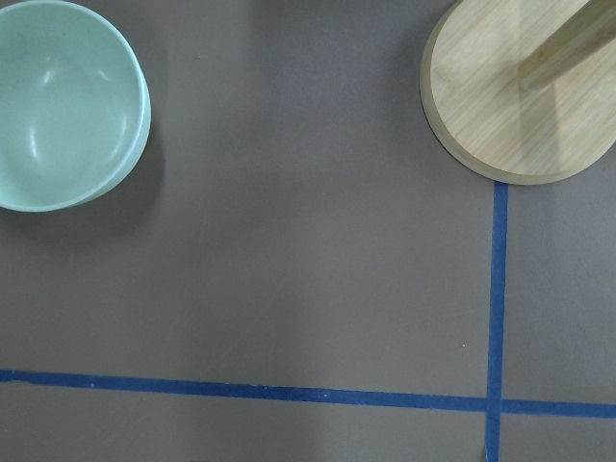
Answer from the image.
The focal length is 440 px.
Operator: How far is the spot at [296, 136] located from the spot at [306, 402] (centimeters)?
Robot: around 19 centimeters
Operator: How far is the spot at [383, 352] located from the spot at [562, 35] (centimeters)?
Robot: around 23 centimeters
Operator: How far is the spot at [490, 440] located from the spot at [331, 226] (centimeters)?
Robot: around 19 centimeters
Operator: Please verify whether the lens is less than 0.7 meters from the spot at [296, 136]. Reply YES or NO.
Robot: YES
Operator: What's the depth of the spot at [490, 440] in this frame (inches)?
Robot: around 12 inches
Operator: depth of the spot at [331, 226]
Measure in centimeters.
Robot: around 32 centimeters
